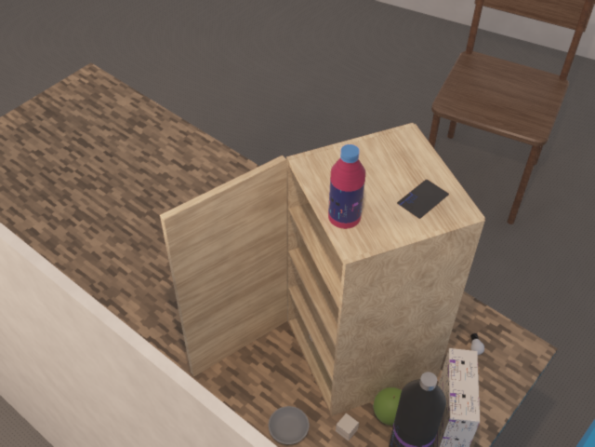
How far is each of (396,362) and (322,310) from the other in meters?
0.216

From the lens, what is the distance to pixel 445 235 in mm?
1302

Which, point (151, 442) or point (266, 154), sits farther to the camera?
point (266, 154)

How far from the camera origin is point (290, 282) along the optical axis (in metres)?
1.705

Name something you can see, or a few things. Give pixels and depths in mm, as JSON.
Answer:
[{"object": "cube", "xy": [347, 426], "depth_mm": 1614}, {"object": "bowl", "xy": [288, 425], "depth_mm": 1649}]

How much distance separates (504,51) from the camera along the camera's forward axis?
3.799 meters

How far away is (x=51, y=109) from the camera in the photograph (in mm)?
2333

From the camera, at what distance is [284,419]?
1.657 m

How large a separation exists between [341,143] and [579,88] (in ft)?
8.417

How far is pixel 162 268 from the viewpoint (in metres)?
1.932

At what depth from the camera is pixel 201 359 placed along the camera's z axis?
1.698m

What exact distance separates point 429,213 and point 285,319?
2.007 feet

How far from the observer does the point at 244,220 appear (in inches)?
57.34

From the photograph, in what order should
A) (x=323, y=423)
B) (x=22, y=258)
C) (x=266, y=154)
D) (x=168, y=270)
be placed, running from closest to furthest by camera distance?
(x=22, y=258), (x=323, y=423), (x=168, y=270), (x=266, y=154)

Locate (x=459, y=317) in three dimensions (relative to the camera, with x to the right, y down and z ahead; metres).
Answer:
(0.398, 0.229, 1.843)

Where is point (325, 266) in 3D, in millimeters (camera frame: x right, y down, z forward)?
(54, 82, 1417)

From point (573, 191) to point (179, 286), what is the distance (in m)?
2.214
